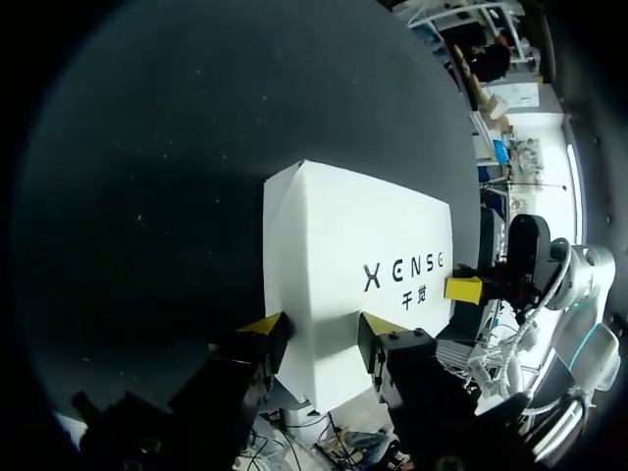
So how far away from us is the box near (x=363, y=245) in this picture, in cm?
roughly 12.0 cm
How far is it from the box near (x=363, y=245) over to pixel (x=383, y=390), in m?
roughly 0.079 m
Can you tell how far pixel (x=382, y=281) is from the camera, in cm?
roughly 12.9 cm
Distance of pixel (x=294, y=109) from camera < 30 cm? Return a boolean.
true
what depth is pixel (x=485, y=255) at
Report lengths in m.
roughly 0.827 m
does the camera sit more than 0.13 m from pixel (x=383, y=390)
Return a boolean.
false
